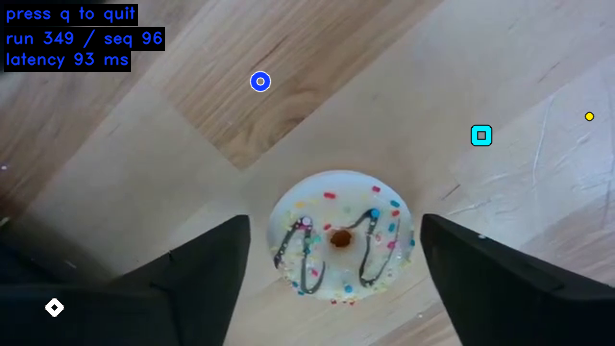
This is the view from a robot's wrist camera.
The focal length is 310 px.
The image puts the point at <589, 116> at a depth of 10.0 cm.
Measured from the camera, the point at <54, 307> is 3.5 cm away.
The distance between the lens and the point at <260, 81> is 10.1 cm.
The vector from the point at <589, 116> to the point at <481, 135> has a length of 3.3 cm.
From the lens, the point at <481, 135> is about 10.5 cm away.
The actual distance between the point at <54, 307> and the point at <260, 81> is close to 8.1 cm.
